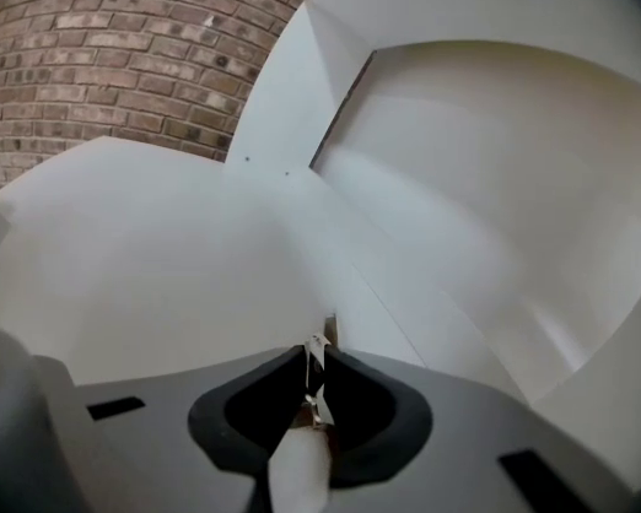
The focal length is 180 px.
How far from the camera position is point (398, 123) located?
38.9cm

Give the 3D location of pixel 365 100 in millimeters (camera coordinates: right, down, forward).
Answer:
(148, -508, 489)

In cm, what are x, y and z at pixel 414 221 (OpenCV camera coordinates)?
(18.8, -7.0, 34.7)

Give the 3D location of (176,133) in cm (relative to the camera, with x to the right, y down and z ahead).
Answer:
(-44.3, -38.2, 41.9)

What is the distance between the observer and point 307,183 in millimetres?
496

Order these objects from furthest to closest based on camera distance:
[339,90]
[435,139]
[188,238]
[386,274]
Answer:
[339,90] > [435,139] > [386,274] > [188,238]

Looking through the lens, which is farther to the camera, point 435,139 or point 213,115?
point 213,115

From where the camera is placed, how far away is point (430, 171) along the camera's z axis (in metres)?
0.323

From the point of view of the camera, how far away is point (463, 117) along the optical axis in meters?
0.261

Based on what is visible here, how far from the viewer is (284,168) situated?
523mm

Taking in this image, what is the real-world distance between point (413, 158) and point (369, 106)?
28.4cm

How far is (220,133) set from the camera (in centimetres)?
48.3

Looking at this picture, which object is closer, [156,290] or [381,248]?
[156,290]

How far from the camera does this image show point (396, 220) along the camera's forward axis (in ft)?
1.253

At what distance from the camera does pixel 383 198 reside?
0.413 metres

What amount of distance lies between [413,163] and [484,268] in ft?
0.837

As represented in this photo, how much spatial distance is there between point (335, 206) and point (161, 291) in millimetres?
352

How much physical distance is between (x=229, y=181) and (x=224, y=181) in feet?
0.061

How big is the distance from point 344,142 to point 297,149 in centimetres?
16.4

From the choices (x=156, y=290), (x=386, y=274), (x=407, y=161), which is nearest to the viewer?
(x=156, y=290)

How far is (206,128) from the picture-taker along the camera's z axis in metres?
0.454

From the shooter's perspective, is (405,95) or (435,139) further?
(405,95)

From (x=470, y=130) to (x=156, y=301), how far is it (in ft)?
1.672
